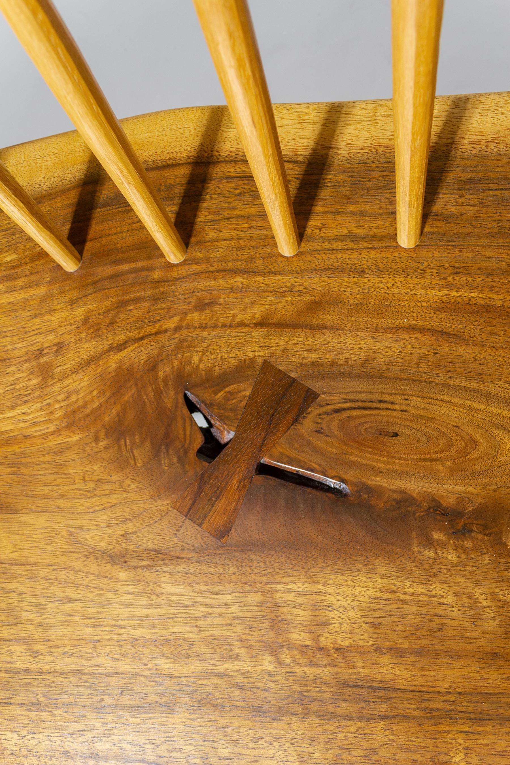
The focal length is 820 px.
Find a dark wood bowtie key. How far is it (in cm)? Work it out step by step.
Pixel: (244, 451)
Opposite edges: (197, 525), (292, 378)
Apparent span = √((292 − 197)² + (525 − 378)²) = 175 px
Actual span ≈ 11.0 cm
Depth = focal length × actual span ÷ apparent span = 820 × 11.0 ÷ 175 = 51.5 cm
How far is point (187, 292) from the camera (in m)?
0.537
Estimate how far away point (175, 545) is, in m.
0.519
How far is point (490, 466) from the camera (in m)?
0.489
